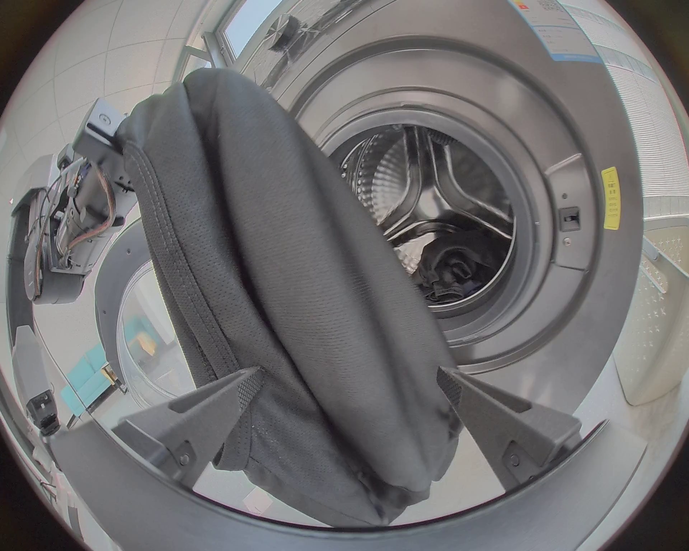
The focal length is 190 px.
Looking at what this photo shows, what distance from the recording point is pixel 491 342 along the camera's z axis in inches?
7.90

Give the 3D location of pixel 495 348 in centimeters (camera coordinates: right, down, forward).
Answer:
(20.3, 10.0, 20.0)

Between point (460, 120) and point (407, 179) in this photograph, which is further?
point (407, 179)

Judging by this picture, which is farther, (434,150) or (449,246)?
(434,150)

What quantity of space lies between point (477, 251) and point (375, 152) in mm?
365

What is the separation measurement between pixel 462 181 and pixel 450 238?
17.2cm

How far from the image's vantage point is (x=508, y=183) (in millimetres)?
119

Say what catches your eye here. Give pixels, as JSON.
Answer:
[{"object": "dark garment", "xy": [301, 287]}]

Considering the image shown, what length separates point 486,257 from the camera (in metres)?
0.250

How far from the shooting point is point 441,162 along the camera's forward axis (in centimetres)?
35.1

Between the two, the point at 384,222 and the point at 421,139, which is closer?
the point at 421,139

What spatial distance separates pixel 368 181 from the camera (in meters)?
0.491

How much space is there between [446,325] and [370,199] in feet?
1.316

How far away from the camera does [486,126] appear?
0.352 feet

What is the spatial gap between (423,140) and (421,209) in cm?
17.0

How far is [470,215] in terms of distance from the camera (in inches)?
14.54

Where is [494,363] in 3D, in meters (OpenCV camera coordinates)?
(0.214, 0.126, 0.207)

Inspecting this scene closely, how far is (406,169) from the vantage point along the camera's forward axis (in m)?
0.406
